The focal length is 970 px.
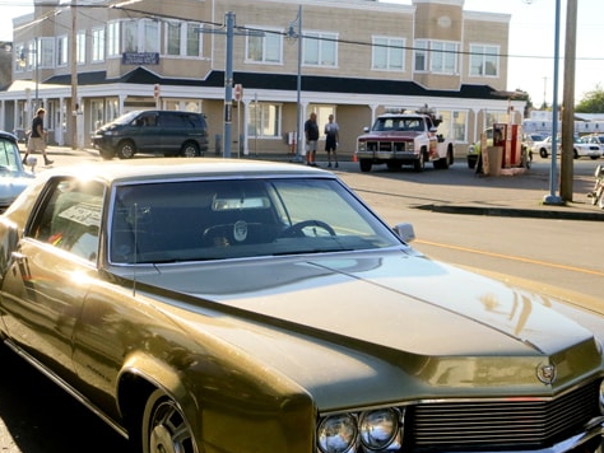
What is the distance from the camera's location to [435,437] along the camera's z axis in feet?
10.5

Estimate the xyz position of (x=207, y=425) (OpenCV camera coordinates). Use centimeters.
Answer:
(-33, 68, 333)

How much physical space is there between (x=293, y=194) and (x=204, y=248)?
2.40ft

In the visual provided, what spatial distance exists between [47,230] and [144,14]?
139ft

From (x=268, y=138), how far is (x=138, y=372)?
46143 millimetres

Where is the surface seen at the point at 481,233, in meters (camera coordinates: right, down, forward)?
(2.91, 0.11, 15.79)

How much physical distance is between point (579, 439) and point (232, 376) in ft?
4.01

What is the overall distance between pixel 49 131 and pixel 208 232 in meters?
54.1

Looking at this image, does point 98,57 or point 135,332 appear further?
point 98,57

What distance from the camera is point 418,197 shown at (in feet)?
76.9

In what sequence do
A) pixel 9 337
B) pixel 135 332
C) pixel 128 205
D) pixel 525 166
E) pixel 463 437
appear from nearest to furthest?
pixel 463 437 < pixel 135 332 < pixel 128 205 < pixel 9 337 < pixel 525 166

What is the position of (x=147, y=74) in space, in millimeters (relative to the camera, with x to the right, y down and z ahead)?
(-7428, -7306, 46207)

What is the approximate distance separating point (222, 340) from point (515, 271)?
312 inches

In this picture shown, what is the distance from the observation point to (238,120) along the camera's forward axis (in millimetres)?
47811

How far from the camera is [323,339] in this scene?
3.47 meters

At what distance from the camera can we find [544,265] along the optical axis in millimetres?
11729

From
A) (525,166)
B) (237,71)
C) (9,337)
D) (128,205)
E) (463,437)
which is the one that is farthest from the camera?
(237,71)

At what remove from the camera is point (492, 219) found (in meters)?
19.3

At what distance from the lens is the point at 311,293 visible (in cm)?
398

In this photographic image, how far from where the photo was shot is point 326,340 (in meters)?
3.46

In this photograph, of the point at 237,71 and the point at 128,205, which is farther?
the point at 237,71

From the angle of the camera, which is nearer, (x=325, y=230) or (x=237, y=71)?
(x=325, y=230)

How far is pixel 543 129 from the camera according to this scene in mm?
79322
